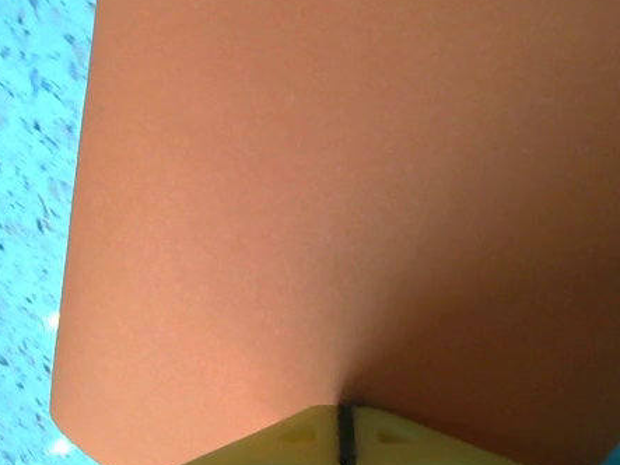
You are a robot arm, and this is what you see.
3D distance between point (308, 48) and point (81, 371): 98 mm
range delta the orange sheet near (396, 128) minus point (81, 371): -61 mm
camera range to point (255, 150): 84 mm
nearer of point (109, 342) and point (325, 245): point (325, 245)
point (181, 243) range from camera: 99 mm
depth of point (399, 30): 67 mm
